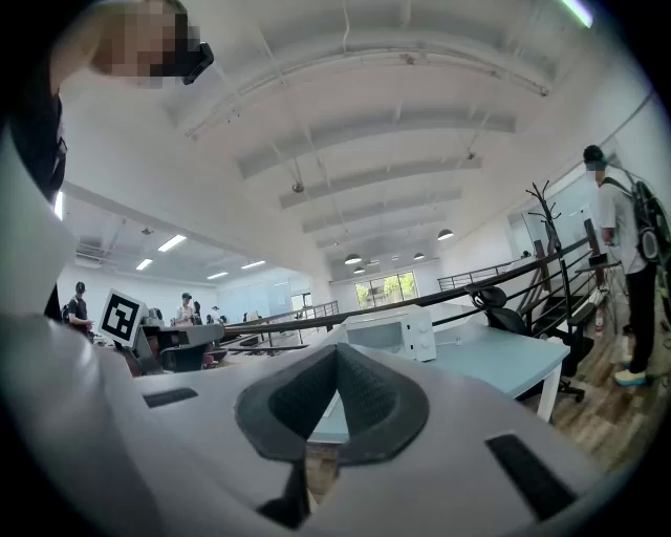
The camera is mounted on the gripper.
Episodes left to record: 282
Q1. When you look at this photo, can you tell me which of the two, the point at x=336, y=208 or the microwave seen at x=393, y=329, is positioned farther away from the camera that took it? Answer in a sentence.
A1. The farther one is the point at x=336, y=208.

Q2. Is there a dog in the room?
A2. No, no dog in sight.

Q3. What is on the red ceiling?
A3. The ceiling is actually white, with beams and some lights on it.

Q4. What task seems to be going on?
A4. It's not clear, but the gripper is empty and seems to be facing a table, perhaps before starting a task.

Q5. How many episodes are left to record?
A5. 282 episodes

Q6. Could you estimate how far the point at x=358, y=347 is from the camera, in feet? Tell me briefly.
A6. Looks like 0.3 feet.

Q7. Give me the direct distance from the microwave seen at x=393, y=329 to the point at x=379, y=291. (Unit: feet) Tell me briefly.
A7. Straight line: 17.0 feet.

